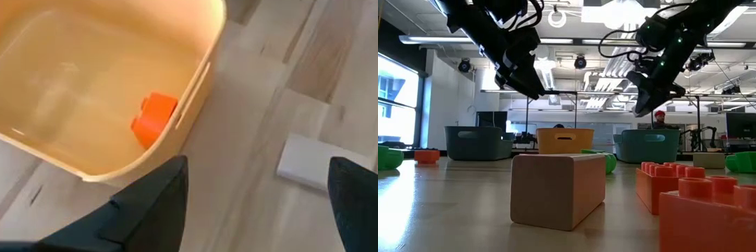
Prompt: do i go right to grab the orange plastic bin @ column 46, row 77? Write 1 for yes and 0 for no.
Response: 0

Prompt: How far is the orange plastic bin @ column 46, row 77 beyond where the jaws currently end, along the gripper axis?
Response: approx. 18.0 cm

